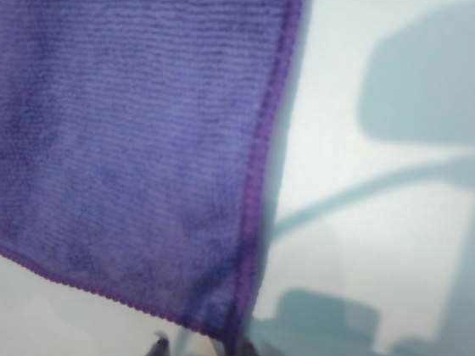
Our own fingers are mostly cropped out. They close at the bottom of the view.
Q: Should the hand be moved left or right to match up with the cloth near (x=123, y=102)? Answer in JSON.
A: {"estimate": "left"}
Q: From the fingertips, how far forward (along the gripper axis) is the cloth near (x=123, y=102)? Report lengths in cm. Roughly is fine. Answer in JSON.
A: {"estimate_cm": 6}
